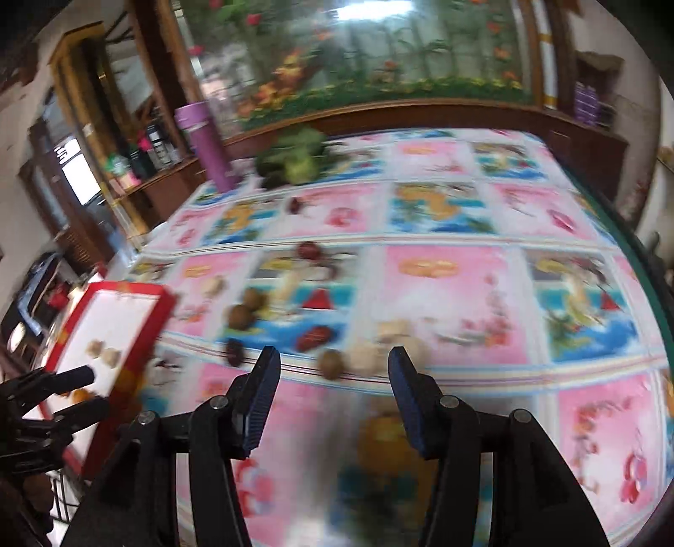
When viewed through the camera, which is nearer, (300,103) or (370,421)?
(370,421)

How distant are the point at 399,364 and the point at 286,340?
0.124m

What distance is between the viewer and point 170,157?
137.5 cm

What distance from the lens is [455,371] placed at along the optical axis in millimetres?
158

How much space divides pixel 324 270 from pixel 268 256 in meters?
0.079

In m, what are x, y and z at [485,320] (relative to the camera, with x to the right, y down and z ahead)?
(0.119, 0.029, 0.177)

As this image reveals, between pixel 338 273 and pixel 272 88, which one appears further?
pixel 272 88

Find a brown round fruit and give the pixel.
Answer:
[331,364]

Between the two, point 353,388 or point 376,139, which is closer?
point 353,388

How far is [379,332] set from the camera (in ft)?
0.642

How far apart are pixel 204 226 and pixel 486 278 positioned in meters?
0.434

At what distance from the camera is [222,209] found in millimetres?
442

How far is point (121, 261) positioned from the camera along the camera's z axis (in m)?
2.402

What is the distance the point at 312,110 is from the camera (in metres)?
1.091

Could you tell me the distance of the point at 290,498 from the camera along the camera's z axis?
0.121 meters

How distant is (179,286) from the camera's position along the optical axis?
308mm

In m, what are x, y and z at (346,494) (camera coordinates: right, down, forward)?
(0.007, 0.127, 0.119)

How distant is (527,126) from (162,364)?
152.1 centimetres
